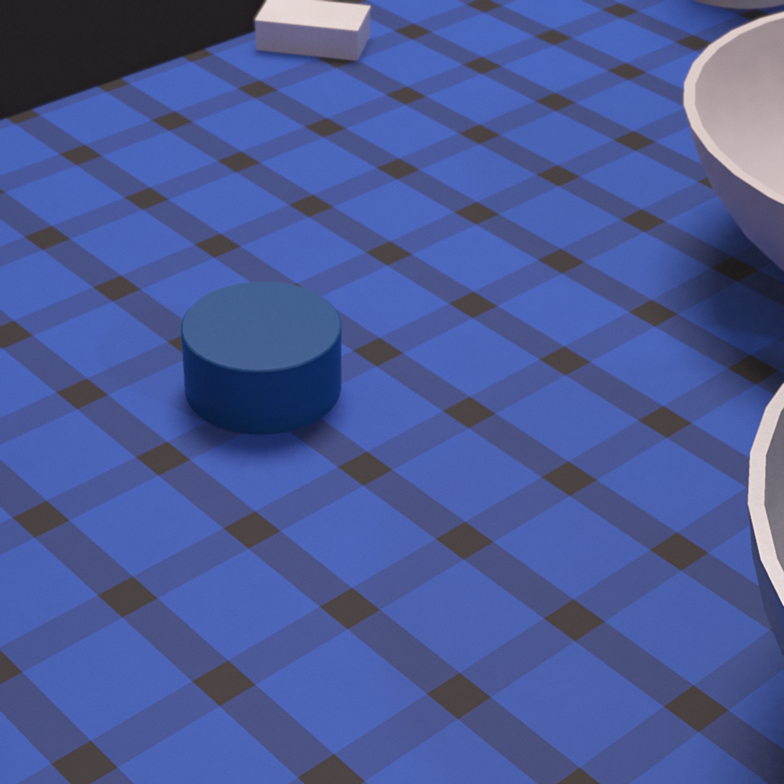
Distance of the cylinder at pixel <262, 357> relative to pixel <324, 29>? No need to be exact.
0.21 m
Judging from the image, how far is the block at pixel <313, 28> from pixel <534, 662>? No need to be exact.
0.30 m
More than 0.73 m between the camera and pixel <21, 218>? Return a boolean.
false
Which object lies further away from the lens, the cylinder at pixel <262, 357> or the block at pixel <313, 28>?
the block
